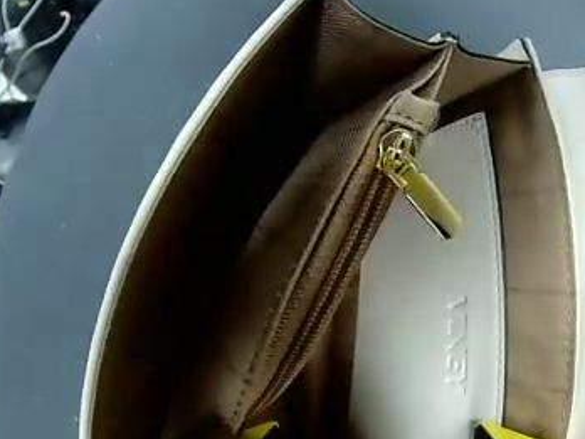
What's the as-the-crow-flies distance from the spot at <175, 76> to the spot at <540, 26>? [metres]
0.30
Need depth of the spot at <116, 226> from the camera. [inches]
7
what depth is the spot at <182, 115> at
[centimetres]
21
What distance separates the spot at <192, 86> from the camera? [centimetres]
21
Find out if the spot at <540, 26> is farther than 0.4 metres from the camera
no
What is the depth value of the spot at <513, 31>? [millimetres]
227
